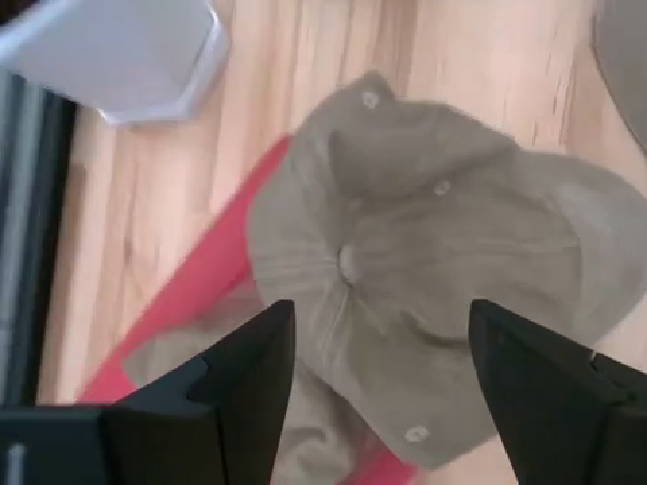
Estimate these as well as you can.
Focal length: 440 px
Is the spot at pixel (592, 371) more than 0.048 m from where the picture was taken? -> yes
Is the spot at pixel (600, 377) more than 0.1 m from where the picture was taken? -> no
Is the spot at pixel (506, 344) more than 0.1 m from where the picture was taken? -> no
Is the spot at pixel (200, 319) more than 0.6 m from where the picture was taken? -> no
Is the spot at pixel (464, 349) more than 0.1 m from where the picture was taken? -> yes
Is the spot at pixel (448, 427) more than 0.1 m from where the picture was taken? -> yes
